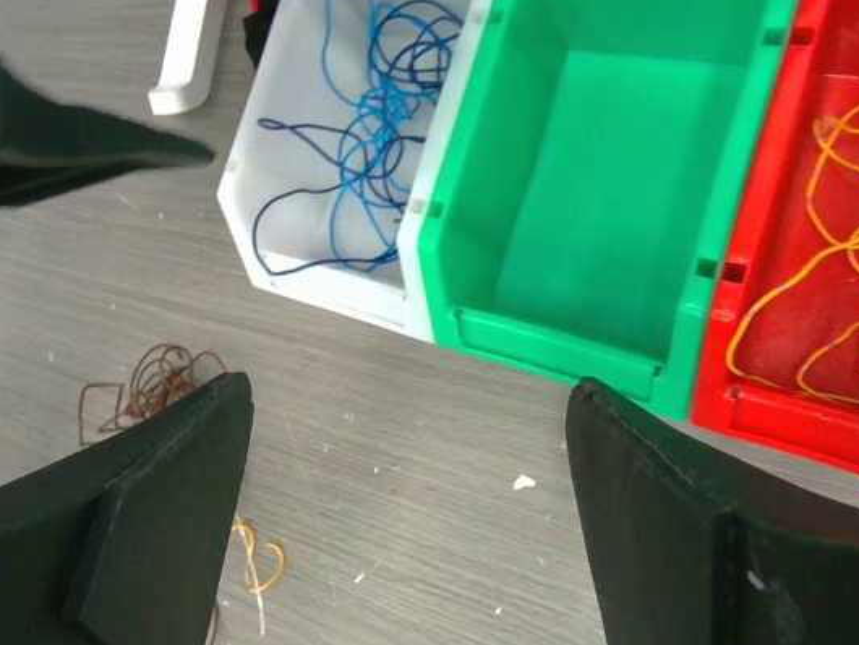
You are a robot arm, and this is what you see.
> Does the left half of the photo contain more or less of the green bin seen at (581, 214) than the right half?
less
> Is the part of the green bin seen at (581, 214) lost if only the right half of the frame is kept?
no
